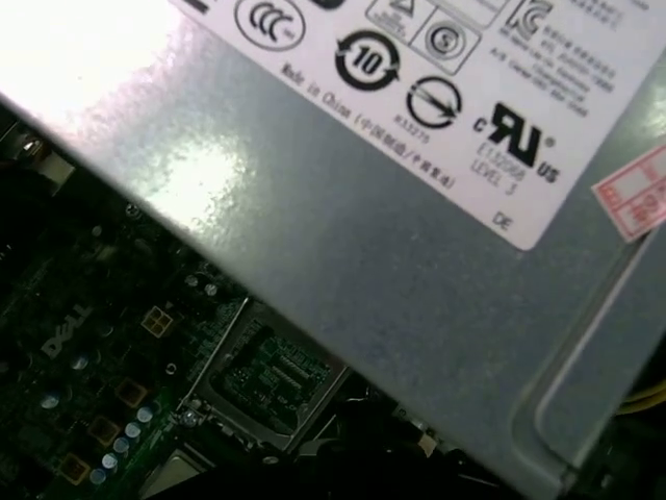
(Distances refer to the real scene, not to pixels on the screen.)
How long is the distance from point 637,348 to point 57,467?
0.21 m

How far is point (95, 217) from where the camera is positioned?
7.08 inches

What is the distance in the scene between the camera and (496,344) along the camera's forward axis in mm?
41

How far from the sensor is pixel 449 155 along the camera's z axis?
43mm

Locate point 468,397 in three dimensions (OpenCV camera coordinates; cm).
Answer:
(1.3, 1.4, 4.0)

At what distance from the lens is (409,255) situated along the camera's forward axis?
4.2cm

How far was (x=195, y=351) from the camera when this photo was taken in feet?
0.58

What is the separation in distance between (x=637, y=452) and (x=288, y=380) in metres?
0.16

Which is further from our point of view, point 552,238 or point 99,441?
point 99,441

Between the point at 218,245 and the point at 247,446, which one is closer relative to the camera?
the point at 218,245

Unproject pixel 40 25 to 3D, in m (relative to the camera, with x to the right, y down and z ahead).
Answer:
(-0.031, -0.024, 0.043)

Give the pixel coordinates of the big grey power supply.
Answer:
(417, 271)

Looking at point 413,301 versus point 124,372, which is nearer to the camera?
point 413,301

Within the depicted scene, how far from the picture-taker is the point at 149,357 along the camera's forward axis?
0.580ft

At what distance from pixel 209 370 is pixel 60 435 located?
0.07 metres

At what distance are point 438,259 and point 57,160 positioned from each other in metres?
0.17

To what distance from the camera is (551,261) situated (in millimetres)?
42

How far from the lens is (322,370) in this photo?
0.588 ft
